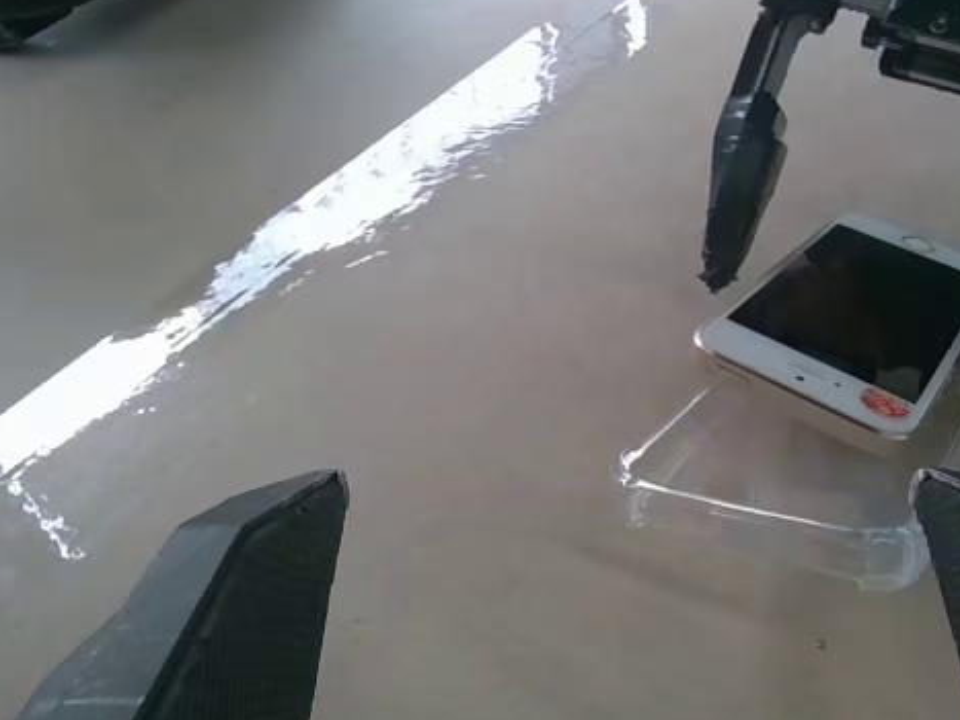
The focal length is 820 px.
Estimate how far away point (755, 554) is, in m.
0.19
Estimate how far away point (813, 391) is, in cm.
19.2
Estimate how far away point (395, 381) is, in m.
0.22
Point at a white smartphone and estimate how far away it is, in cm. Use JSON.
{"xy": [825, 315], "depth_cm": 21.3}
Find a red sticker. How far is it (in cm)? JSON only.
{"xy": [878, 402], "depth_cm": 19.0}
